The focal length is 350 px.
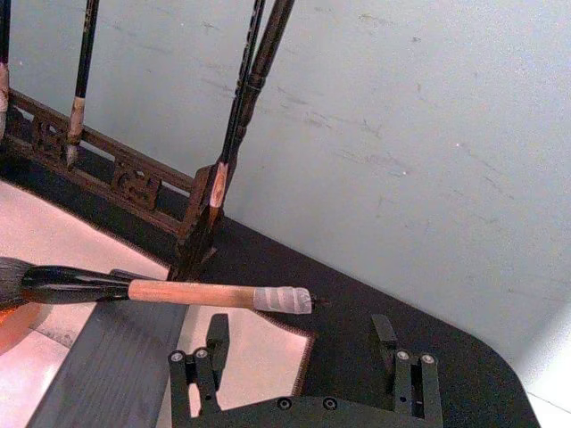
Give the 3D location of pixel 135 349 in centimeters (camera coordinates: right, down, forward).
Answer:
(-9.2, 8.3, 21.5)

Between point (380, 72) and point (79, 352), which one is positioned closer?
point (79, 352)

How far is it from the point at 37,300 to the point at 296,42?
0.35 meters

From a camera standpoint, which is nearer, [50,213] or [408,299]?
[50,213]

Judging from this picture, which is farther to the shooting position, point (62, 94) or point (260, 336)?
point (62, 94)

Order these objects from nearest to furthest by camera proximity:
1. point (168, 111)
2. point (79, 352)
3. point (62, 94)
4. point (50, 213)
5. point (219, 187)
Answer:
point (79, 352) → point (219, 187) → point (50, 213) → point (168, 111) → point (62, 94)

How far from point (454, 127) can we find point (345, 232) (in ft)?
0.58

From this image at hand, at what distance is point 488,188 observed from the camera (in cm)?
39.4

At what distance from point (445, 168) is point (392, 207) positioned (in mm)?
75

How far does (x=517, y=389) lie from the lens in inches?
15.38

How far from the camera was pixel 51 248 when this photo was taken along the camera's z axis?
0.33m

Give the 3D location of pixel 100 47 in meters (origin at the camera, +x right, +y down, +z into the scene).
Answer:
(-0.244, -0.222, 0.464)

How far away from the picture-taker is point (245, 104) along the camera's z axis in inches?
10.41

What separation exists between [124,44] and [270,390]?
448 mm

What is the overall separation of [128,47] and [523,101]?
1.539ft

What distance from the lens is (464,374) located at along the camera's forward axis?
378mm

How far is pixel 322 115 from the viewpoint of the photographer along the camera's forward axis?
41.6cm

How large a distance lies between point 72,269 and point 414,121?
35.7 cm

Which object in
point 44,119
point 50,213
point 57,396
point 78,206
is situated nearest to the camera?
point 57,396

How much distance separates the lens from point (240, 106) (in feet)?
0.85

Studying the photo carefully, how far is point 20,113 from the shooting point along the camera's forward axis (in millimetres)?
339

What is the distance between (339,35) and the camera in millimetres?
381

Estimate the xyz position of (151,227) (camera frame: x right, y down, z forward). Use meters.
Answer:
(-0.148, 0.015, 0.392)
